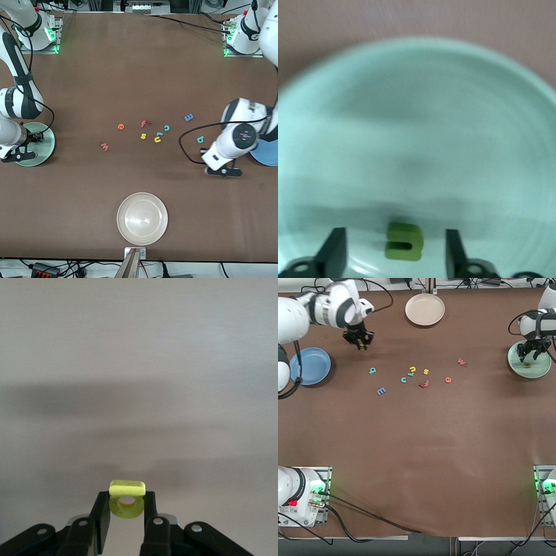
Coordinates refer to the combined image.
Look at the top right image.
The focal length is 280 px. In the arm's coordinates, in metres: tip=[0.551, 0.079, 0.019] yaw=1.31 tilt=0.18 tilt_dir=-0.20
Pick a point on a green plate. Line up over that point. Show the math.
Green plate: at (473, 133)
Where the gripper would land: (398, 230)
Error right in the image ≈ 0.045 m
Error up in the image ≈ 0.062 m
Image right, in the arm's axes = (cos(yaw), sin(yaw)) = (cos(1.31), sin(1.31)) = (0.258, 0.966)
Image up, in the arm's axes = (-sin(yaw), cos(yaw)) = (-0.966, 0.258)
Move = error right × image right + error up × image up = 0.045 × (0.258, 0.966) + 0.062 × (-0.966, 0.258) = (-0.048, 0.059) m
Target = tip + move = (0.551, 0.079) + (-0.048, 0.059) = (0.503, 0.138) m
Length of the move = √((-0.048)² + 0.059²) = 0.076 m
Lined up already (within 0.02 m)? 0.076 ≥ 0.02, so no
